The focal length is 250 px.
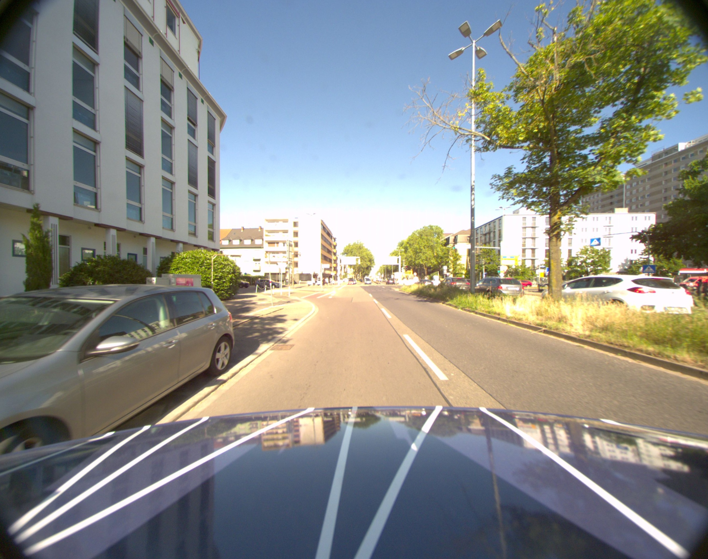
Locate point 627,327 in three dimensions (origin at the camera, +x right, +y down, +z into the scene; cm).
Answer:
(619, 102, 566)

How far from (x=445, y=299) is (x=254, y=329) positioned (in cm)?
1081

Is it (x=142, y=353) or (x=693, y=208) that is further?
(x=693, y=208)

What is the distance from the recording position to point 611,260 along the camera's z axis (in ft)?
208

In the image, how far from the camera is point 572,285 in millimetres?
9544

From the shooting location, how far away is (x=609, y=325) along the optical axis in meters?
5.57

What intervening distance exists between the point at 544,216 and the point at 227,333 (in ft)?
30.3

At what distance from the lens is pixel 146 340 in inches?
115

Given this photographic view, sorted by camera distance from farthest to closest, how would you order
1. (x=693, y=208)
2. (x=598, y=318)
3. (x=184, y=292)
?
1. (x=693, y=208)
2. (x=184, y=292)
3. (x=598, y=318)

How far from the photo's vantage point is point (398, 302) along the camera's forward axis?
16.9m

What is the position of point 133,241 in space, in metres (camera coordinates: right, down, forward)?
(-13.16, -2.45, 14.78)

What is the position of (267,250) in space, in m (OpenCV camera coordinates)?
(-23.84, -8.56, 67.01)

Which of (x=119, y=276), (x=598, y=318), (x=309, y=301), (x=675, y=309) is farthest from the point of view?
(x=309, y=301)

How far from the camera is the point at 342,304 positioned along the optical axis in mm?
16757

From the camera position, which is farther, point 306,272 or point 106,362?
point 306,272

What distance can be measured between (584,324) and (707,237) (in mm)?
43061

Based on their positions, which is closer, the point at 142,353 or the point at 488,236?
the point at 142,353

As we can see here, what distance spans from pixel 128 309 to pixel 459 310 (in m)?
11.7

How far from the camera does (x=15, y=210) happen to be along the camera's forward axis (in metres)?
8.95

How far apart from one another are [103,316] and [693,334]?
28.4 feet

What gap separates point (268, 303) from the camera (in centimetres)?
1620

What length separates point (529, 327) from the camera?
7.36 meters

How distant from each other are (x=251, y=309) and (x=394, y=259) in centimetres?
5150
